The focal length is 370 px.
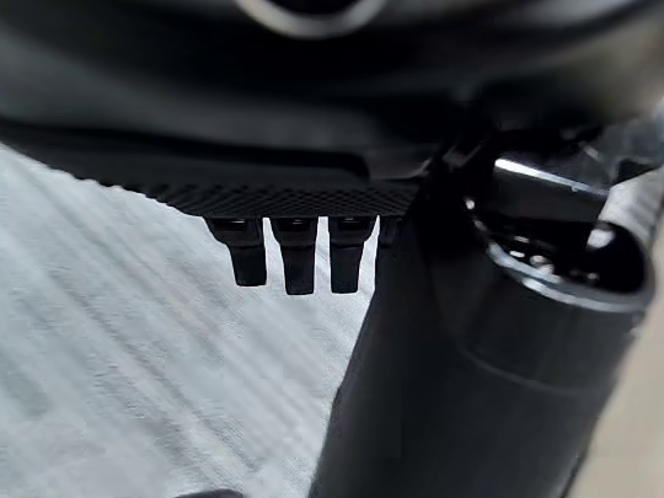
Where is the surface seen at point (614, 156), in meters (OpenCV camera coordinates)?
(0.051, -0.017, 0.067)

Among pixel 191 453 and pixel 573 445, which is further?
pixel 191 453

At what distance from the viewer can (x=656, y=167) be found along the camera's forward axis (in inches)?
2.87

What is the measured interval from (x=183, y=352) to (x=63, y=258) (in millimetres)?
247

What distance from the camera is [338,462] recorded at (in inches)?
3.95

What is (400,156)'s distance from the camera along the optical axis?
0.208ft

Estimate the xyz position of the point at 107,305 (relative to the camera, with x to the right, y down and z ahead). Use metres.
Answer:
(-0.357, 0.090, 0.600)

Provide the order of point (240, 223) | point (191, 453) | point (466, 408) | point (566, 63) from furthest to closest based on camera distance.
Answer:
point (191, 453)
point (240, 223)
point (466, 408)
point (566, 63)

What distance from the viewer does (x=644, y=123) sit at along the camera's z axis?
68 mm

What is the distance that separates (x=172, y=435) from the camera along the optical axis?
55.8 centimetres

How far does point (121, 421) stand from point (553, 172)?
2.143 ft

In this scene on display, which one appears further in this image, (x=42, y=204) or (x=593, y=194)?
(x=42, y=204)

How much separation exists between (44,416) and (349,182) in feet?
2.18

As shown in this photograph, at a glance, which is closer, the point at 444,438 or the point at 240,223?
the point at 444,438

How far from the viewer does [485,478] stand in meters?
0.07

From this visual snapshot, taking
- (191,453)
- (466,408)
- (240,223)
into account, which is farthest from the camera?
(191,453)

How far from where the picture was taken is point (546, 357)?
63 mm

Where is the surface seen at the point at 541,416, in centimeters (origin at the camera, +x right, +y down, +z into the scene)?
(3.9, 3.1, 6.8)

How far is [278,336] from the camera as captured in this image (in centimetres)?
64.6

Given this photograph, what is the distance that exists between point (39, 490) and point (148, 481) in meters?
0.14

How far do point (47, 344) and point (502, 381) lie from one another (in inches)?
26.94

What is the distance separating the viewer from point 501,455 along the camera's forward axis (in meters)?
0.07

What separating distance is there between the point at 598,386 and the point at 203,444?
61.7 centimetres
